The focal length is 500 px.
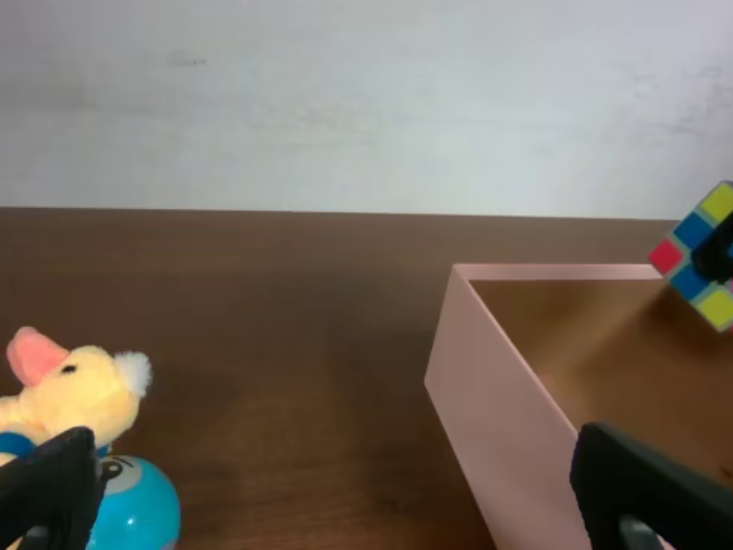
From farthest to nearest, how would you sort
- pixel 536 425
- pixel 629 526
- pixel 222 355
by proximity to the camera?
pixel 222 355, pixel 536 425, pixel 629 526

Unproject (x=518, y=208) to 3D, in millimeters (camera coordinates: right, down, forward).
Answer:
(211, -93, 702)

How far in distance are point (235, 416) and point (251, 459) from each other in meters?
0.038

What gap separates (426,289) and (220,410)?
0.246 m

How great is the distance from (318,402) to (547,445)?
0.543 ft

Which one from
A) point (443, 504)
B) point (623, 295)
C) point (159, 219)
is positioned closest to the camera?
point (443, 504)

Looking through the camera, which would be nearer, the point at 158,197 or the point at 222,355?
the point at 222,355

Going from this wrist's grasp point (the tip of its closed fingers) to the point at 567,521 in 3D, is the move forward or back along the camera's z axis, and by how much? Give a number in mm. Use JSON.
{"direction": "forward", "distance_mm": 124}

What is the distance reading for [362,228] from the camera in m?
0.613

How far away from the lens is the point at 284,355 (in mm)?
387

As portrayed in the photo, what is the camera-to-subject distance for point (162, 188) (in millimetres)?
579

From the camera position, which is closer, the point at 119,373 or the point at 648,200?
the point at 119,373

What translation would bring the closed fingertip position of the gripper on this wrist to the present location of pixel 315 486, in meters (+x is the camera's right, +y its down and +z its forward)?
(-0.025, 0.090, 0.194)

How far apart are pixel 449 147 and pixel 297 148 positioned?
19.3cm

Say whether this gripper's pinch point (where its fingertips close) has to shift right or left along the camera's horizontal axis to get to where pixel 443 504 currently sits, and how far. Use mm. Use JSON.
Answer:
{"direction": "right", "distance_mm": 50}

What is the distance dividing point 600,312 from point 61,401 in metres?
0.331

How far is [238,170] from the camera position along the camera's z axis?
1.930 feet

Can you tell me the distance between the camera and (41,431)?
0.217m

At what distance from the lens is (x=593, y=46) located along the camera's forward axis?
0.611 meters

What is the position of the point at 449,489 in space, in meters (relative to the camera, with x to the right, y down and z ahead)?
(0.050, 0.129, 0.300)

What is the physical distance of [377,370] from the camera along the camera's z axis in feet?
1.269

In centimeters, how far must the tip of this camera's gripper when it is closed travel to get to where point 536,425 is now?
17.2

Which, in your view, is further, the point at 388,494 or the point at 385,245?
the point at 385,245

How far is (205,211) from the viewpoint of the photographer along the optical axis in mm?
597

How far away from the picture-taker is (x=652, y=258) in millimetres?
289

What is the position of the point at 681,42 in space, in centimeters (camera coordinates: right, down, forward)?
(39.3, -29.1, 63.4)

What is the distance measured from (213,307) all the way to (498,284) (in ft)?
0.798
